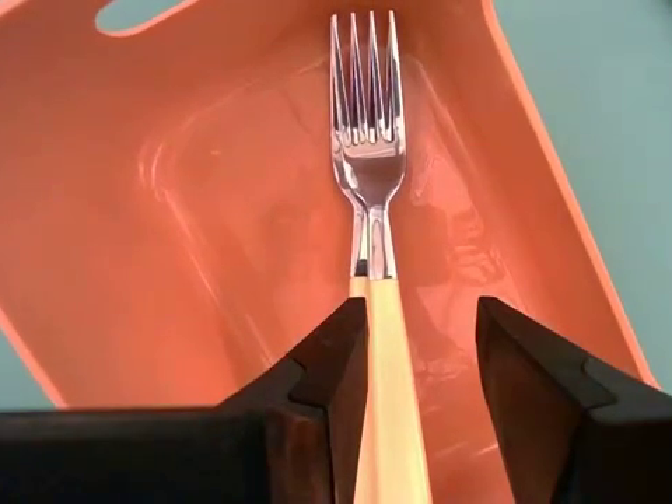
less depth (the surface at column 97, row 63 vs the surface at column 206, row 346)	the surface at column 97, row 63
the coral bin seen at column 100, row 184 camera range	15.4 centimetres
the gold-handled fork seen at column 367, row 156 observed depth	15.8 centimetres
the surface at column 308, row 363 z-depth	7.4 centimetres
